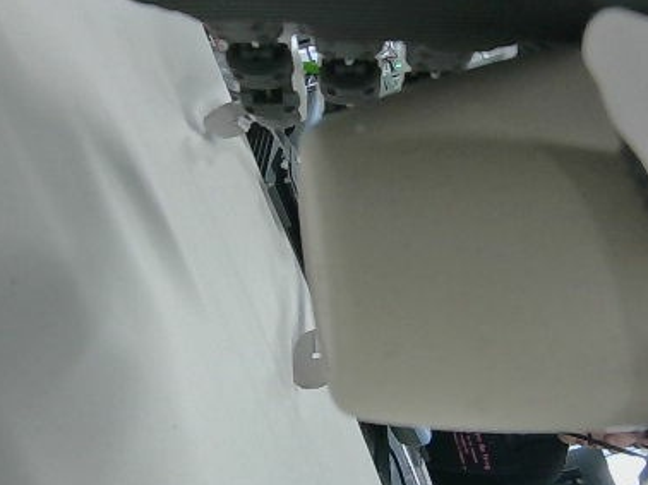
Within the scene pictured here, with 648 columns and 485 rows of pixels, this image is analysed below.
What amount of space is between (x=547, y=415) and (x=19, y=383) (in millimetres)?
126

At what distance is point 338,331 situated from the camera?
0.117m

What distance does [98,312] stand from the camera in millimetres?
231

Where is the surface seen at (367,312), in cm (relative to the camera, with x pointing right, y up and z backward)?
(0.6, -1.0, -11.3)

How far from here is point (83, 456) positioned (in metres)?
0.202

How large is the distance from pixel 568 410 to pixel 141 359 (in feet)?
0.543

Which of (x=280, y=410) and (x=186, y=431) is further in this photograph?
(x=280, y=410)

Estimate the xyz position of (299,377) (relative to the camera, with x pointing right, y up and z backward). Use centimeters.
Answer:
(-1.3, -7.0, -40.8)

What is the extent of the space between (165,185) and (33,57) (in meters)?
0.084

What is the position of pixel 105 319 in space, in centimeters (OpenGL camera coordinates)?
(-6.4, -2.3, -23.4)

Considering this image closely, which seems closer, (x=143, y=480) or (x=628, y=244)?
(x=628, y=244)

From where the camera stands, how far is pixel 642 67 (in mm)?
77

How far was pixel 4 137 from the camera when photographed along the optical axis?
0.211m

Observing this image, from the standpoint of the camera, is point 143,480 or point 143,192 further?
point 143,192

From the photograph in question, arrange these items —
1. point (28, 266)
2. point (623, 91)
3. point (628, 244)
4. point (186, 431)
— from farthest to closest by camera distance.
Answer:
1. point (186, 431)
2. point (28, 266)
3. point (628, 244)
4. point (623, 91)

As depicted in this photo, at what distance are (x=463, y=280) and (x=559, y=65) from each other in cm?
3.2

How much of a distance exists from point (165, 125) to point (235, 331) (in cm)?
9.2

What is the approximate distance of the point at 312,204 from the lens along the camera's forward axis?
11.7 cm

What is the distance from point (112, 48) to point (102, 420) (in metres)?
0.150

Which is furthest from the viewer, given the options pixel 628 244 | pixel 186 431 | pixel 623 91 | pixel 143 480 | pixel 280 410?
pixel 280 410

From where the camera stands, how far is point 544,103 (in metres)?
0.106

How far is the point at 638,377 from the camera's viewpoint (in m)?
0.106

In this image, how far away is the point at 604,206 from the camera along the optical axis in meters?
0.103
